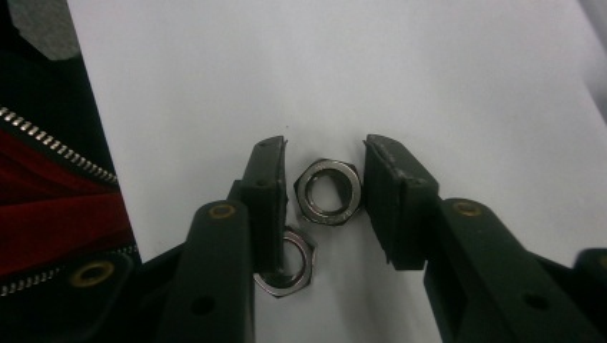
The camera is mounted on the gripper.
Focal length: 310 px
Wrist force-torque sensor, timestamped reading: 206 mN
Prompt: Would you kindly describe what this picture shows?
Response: Two dark gripper jaws are positioned around a metal hex nut on a white surface, with a second nut partly hidden by the left jaw and dark and red fabric with a zipper at the left.

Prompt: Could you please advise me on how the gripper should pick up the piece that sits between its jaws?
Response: Centre the jaws on two opposite flat sides and close them gently so that it doesn't twist or slip.

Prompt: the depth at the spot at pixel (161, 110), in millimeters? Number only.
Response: 122

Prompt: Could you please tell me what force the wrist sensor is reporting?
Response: The wrist sensor is reporting a force of 206 mN.

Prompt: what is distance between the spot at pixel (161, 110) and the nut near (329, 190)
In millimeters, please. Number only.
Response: 73

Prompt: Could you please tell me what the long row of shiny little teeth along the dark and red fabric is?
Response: It looks like a metal zipper.

